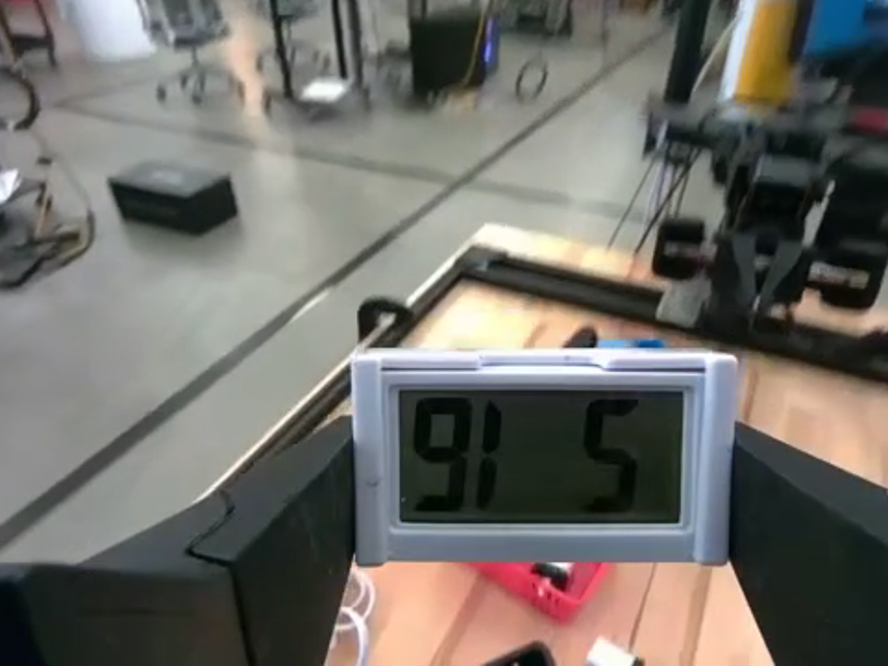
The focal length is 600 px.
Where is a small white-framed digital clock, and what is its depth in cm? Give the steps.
Location: (542, 454)
Edges: (356, 457), (730, 455)
Apparent size = √((730 − 356)² + (457 − 455)²) = 374 px
Actual size ≈ 5.8 cm
Distance from the camera = focal length × actual size / apparent size = 600 × 5.8 / 374 = 9.3 cm
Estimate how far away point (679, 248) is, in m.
0.590
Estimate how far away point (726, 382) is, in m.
0.090
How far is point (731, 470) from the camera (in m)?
0.093
